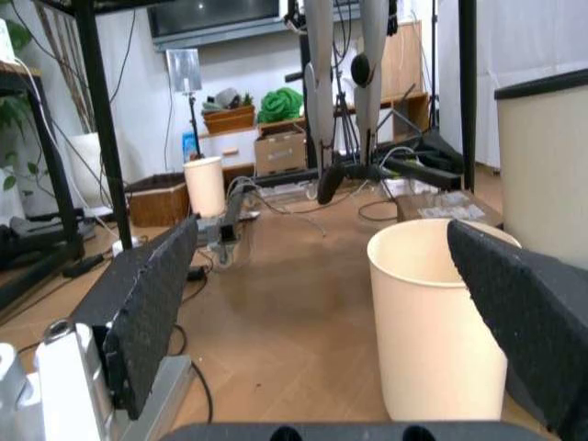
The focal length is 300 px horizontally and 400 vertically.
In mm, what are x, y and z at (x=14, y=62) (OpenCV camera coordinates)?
(-1281, -543, 1348)

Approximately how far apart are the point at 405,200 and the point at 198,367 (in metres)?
0.67

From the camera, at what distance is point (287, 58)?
245.5 centimetres

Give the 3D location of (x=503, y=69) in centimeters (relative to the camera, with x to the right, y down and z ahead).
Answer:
(106.4, -57.7, 149.8)

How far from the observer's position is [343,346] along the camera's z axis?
73.7 centimetres

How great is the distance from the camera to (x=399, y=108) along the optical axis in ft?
7.81

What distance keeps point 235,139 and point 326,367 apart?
5.874 ft

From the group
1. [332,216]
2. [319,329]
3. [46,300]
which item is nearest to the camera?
[319,329]

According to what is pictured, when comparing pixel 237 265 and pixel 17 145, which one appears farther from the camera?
pixel 17 145

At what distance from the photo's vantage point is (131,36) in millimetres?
2353

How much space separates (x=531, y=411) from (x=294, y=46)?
2.38m

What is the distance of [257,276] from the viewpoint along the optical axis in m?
1.14

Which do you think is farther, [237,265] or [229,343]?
[237,265]

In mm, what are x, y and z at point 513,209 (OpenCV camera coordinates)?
(346, -15, 467)

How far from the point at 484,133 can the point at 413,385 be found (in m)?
1.63

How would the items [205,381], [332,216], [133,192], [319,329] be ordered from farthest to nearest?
[133,192]
[332,216]
[319,329]
[205,381]

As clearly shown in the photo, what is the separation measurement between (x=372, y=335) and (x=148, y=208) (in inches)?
64.09

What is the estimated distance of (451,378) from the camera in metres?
0.42

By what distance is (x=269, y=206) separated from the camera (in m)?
1.90

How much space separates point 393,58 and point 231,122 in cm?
128.1

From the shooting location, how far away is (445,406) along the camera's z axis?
1.421 ft

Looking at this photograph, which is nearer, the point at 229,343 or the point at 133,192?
the point at 229,343

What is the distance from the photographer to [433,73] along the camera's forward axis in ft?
6.96
